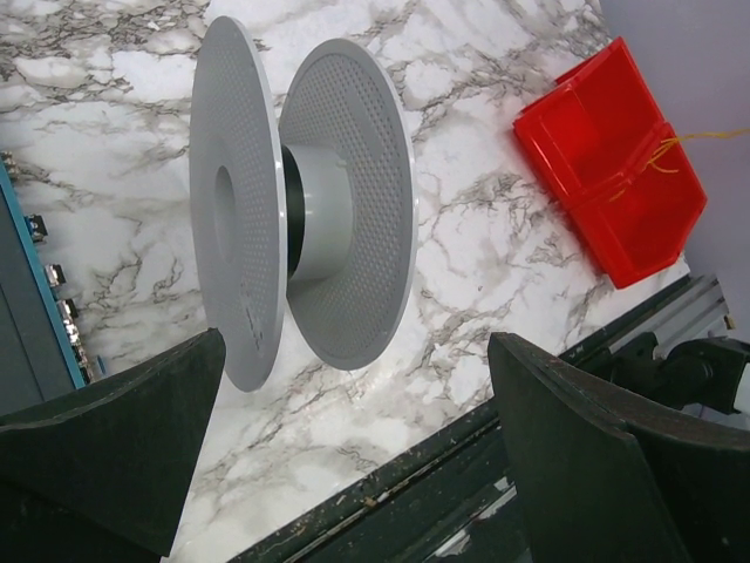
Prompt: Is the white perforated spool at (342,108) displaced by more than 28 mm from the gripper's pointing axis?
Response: no

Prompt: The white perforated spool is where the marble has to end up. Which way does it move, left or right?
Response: right

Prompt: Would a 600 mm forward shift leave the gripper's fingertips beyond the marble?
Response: yes

